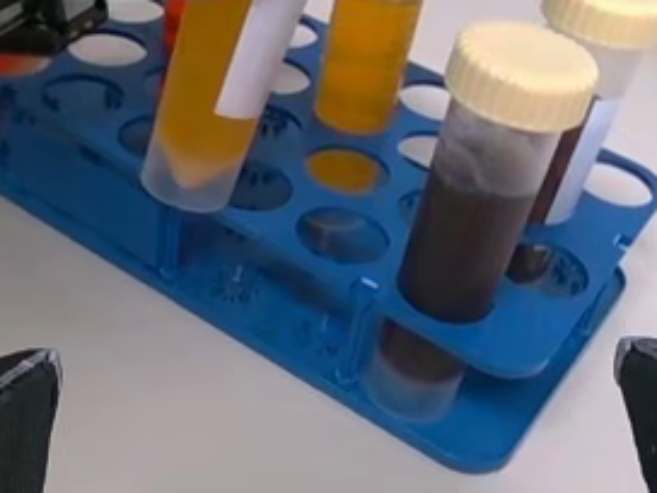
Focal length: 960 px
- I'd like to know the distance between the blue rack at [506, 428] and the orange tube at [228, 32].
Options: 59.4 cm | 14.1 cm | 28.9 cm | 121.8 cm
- 14.1 cm
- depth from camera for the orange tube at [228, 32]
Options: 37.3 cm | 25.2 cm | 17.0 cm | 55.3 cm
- 25.2 cm
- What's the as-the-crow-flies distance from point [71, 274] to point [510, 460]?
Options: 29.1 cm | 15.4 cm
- 15.4 cm
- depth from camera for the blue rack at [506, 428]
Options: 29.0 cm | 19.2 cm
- 29.0 cm
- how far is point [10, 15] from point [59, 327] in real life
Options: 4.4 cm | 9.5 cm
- 9.5 cm
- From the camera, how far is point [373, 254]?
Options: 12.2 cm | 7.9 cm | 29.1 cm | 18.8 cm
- 29.1 cm
